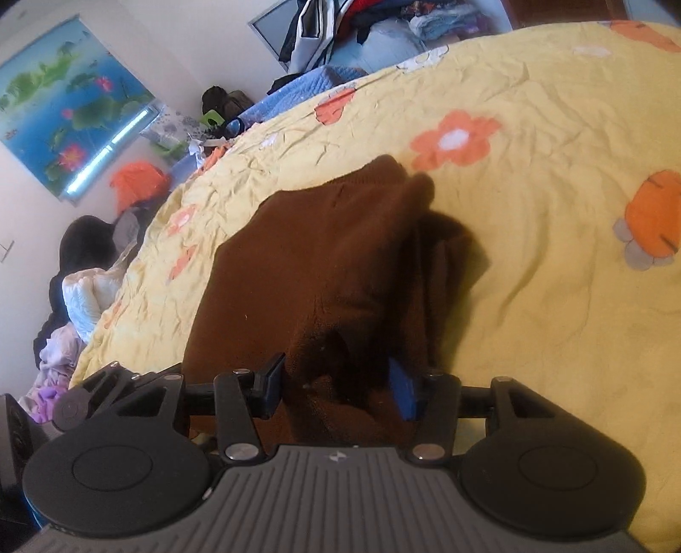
**i need the depth for the spot at 440,144
Options: 47.4 centimeters | 28.2 centimeters**
28.2 centimeters

**How do the spot at 445,159 and the spot at 229,541 compare, which is closer to the camera?
Options: the spot at 229,541 | the spot at 445,159**
the spot at 229,541

**Guess how far the spot at 456,26 is from the lens.
Options: 66.1 centimeters | 133.8 centimeters | 270.7 centimeters**
133.8 centimeters

**Estimate the distance from the camera to the spot at 109,195.
Options: 120.2 centimeters | 78.8 centimeters | 183.4 centimeters**
183.4 centimeters

**Order the spot at 407,275 and the spot at 149,284 by distance to the camera: which is closest?
Options: the spot at 407,275 | the spot at 149,284**
the spot at 407,275

